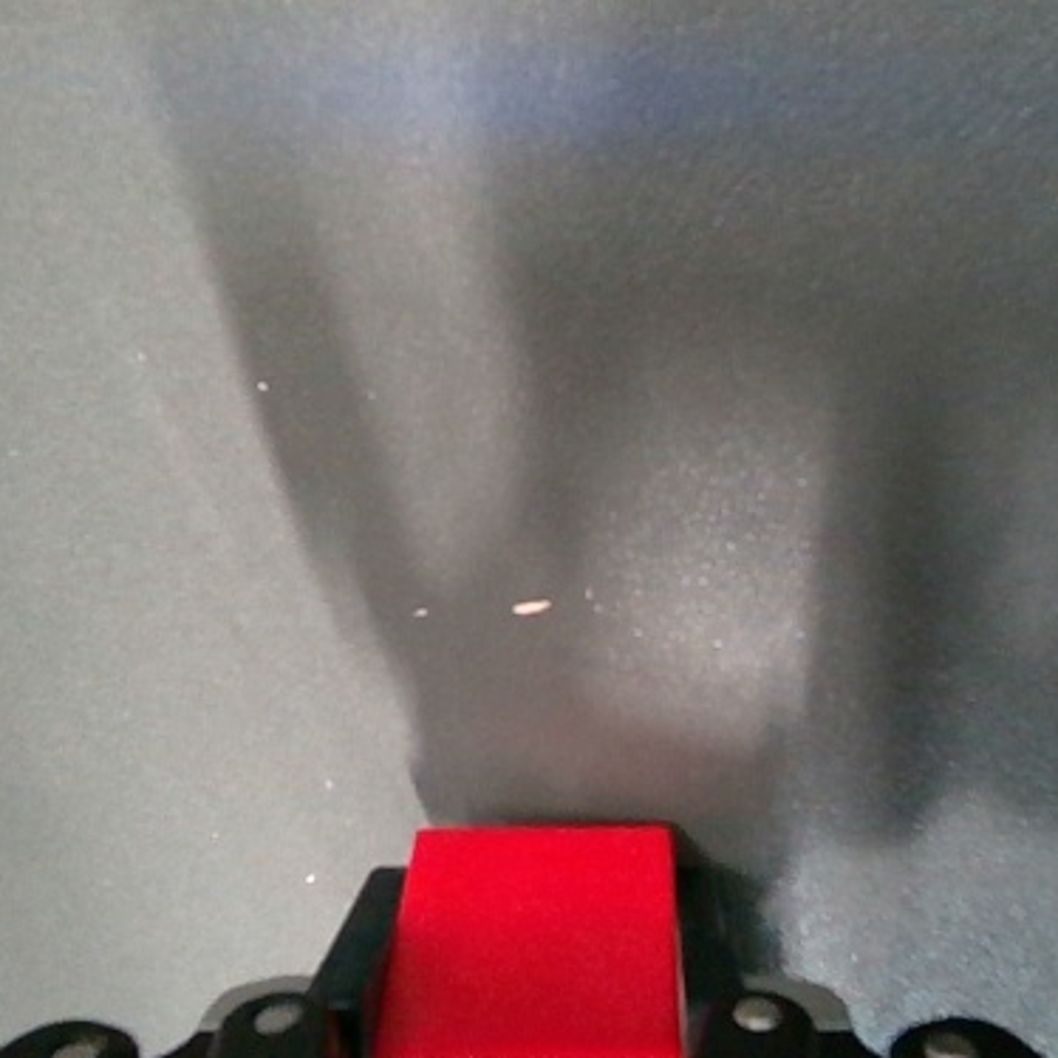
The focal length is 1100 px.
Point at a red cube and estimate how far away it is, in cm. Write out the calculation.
Position in the image: (533, 1014)
Edge pixels: (371, 1019), (686, 1019)
Span in pixels = 686 − 371 = 315 px
True span ≈ 3.5 cm
Depth = focal length × true span / span in pixels = 1100 × 3.5 / 315 = 12.2 cm
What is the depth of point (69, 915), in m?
0.202
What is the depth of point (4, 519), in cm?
14.5
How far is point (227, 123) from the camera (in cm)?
10.5
